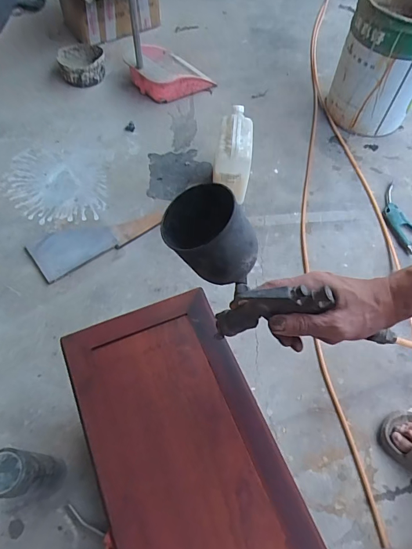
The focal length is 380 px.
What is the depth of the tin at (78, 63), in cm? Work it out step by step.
Edge pixels: (58, 65), (105, 65)
True span ≈ 16.9 cm
Apparent span = 105 - 58 = 47 px
Distance = focal length · true span / apparent span = 380 · 16.9 / 47 = 136.6 cm
